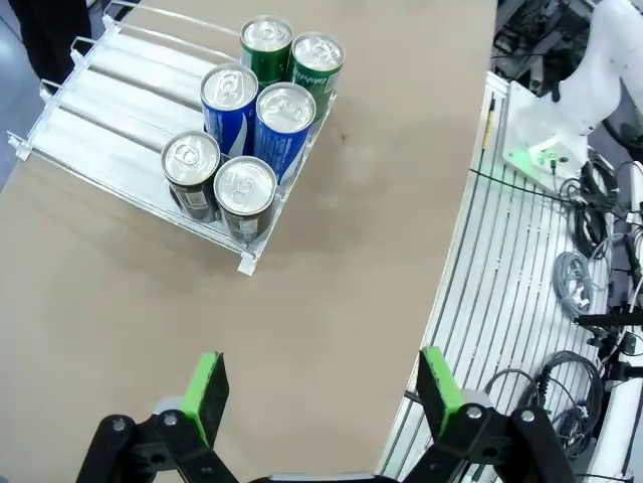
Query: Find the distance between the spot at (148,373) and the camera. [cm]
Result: About 35.3 centimetres.
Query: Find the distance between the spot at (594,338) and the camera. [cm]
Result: About 64.0 centimetres.
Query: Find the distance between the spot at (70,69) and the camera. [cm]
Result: About 93.6 centimetres.
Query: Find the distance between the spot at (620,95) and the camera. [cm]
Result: About 45.1 centimetres.
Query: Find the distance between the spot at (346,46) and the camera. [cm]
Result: About 49.6 centimetres.
